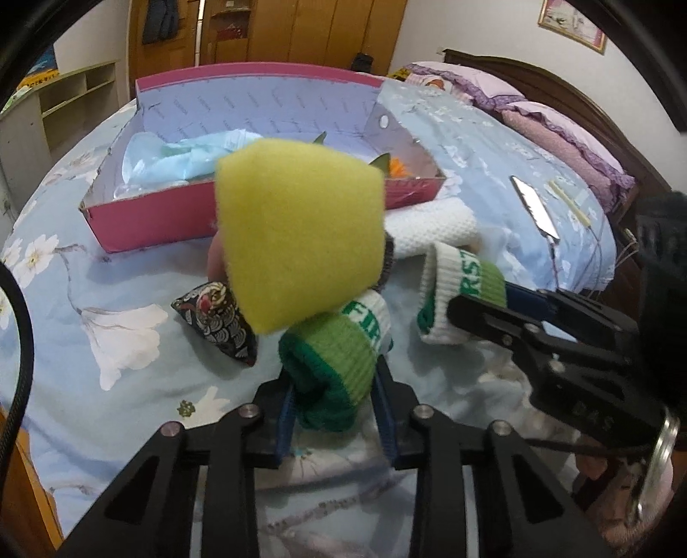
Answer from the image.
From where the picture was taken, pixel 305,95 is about 9.1 in away.
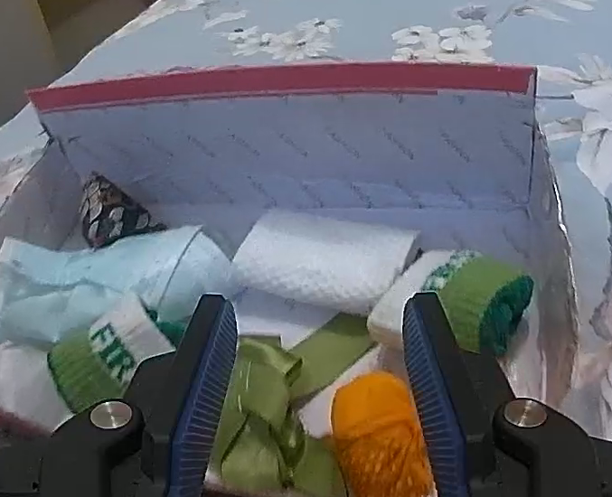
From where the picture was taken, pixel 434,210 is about 11.0 in away.
